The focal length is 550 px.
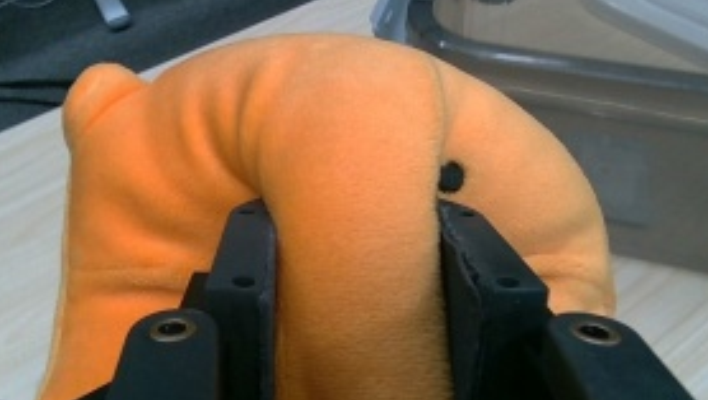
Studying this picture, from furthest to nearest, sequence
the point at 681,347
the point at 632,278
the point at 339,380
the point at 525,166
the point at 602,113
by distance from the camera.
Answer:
1. the point at 632,278
2. the point at 681,347
3. the point at 602,113
4. the point at 525,166
5. the point at 339,380

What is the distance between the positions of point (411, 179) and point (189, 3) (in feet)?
5.860

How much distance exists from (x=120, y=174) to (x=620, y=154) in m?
0.214

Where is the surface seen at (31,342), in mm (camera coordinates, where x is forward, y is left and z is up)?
(283, 175, -77)

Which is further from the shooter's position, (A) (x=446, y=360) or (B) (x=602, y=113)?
(B) (x=602, y=113)

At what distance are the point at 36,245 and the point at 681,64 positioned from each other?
0.461 metres

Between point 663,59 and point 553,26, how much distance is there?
0.082m

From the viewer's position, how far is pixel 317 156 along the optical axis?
9.4 centimetres

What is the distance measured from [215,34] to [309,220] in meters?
1.617

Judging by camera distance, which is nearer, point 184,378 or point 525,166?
point 184,378

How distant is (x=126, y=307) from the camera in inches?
4.52

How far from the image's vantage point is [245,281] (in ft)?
0.252

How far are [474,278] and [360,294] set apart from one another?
0.060 ft

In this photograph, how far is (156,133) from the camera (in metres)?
0.120

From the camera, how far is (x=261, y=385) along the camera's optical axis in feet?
0.249

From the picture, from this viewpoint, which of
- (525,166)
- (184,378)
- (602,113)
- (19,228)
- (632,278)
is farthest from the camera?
(19,228)

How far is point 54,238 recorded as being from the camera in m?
0.328

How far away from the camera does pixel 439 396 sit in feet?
0.292

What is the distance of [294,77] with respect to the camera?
10.6cm

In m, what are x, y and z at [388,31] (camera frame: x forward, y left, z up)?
(0.271, -0.016, 0.081)

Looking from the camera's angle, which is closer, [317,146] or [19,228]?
[317,146]

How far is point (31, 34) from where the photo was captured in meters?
1.609

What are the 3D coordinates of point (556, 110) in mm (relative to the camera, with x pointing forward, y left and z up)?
(241, -84, 37)
